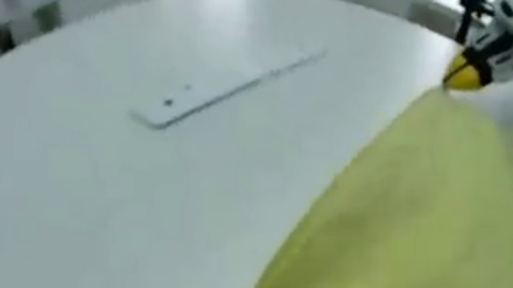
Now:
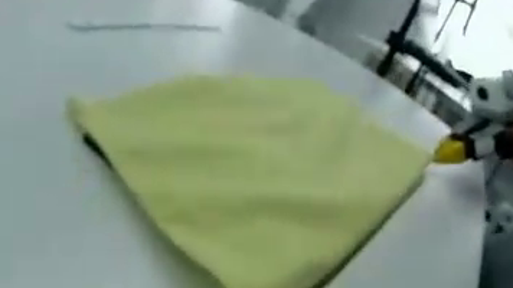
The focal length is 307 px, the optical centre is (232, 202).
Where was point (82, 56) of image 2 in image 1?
[240, 232]
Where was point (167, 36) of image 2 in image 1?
[308, 101]
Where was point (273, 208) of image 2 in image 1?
out of view
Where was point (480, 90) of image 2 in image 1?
moved
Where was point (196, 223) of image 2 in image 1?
out of view
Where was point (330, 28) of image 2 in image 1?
out of view
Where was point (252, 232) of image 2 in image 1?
out of view
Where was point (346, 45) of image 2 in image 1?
out of view
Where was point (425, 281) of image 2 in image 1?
out of view
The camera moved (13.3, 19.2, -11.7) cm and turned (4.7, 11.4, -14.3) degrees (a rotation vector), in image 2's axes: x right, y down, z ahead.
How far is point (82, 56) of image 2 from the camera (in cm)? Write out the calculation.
Same point in image 1: (240, 232)
Lens distortion: too large to triangulate
Depth ≈ 28.8 cm
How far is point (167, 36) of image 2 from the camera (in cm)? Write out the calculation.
Same point in image 1: (308, 101)
Lens distortion: too large to triangulate
Depth ≈ 41.0 cm
